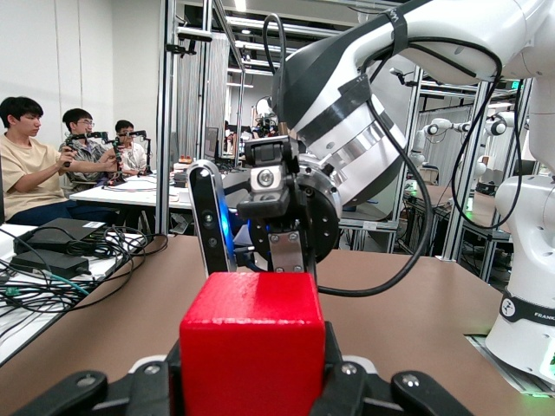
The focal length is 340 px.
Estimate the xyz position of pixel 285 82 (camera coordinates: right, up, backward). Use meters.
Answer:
(0.006, 0.144, -0.374)

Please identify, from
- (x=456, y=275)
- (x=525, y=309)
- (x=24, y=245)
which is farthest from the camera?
(x=456, y=275)

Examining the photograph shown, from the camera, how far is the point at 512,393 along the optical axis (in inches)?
25.02

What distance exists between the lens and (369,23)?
37.9 centimetres

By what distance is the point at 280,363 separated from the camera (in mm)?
107

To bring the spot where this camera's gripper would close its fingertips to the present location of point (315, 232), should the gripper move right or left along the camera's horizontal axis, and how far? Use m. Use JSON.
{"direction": "right", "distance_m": 0.045}

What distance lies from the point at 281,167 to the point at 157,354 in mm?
561

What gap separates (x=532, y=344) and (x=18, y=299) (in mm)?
1166

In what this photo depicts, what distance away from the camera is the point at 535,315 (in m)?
0.692

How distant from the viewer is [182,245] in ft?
4.363

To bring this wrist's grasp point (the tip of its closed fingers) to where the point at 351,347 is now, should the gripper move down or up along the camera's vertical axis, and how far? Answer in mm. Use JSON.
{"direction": "down", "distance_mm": 238}

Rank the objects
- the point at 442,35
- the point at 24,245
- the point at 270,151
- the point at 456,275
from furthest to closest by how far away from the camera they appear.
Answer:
the point at 456,275 → the point at 24,245 → the point at 442,35 → the point at 270,151

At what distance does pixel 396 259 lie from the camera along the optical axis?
140.4 cm

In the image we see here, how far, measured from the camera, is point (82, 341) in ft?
2.219

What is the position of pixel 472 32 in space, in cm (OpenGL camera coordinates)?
(21.8, 20.4, -37.9)

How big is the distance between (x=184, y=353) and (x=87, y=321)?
0.782 metres

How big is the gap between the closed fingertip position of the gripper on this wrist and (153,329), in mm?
667

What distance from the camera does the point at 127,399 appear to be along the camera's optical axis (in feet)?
0.336

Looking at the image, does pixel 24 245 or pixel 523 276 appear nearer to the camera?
pixel 523 276

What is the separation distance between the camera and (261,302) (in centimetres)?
12.0

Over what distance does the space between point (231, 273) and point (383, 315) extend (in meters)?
0.845

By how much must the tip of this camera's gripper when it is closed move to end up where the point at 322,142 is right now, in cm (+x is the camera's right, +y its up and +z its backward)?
(5.7, 13.9, -20.8)

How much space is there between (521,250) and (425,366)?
0.325 metres

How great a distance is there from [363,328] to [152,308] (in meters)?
0.526

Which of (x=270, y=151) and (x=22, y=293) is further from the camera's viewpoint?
(x=22, y=293)

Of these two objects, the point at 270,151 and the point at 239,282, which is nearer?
the point at 239,282

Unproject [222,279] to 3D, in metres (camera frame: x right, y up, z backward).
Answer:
(-0.024, -0.028, -0.140)
